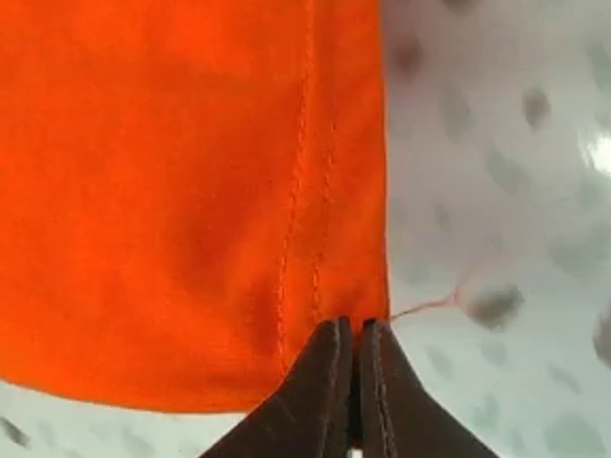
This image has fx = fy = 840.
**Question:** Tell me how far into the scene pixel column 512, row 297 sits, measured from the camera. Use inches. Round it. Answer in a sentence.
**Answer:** Pixel column 512, row 297 appears at a camera distance of 11 inches.

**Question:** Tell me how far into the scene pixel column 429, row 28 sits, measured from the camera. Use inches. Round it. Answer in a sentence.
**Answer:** Pixel column 429, row 28 appears at a camera distance of 11 inches.

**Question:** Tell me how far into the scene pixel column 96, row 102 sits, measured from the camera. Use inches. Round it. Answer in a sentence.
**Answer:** Pixel column 96, row 102 appears at a camera distance of 12 inches.

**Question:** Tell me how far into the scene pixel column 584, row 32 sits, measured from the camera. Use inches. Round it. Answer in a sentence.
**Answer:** Pixel column 584, row 32 appears at a camera distance of 10 inches.

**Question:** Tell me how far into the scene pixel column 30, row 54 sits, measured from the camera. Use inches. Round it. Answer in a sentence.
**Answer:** Pixel column 30, row 54 appears at a camera distance of 12 inches.

